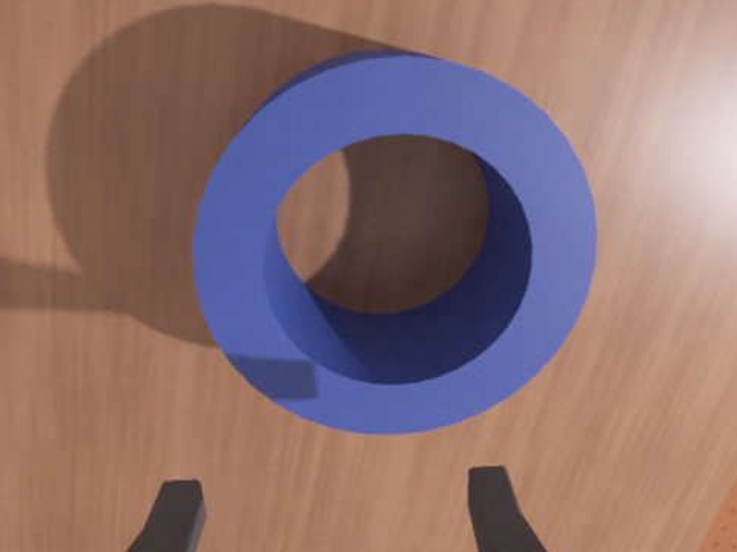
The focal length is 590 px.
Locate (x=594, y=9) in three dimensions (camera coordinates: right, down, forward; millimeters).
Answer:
(73, -86, 186)

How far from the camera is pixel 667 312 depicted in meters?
0.233

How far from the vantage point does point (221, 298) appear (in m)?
0.165

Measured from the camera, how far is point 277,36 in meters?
0.183

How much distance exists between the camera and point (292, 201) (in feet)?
0.671

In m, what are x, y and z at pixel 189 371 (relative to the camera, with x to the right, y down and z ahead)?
(-0.069, 0.037, 0.228)

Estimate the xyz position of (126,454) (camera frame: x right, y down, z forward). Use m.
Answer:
(-0.098, 0.072, 0.241)

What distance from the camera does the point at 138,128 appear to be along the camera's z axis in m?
0.191

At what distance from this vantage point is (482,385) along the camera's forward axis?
182mm

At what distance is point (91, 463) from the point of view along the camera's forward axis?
242 millimetres

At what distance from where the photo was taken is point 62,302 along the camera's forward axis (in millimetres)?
213

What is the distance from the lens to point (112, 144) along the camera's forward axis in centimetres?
19.3
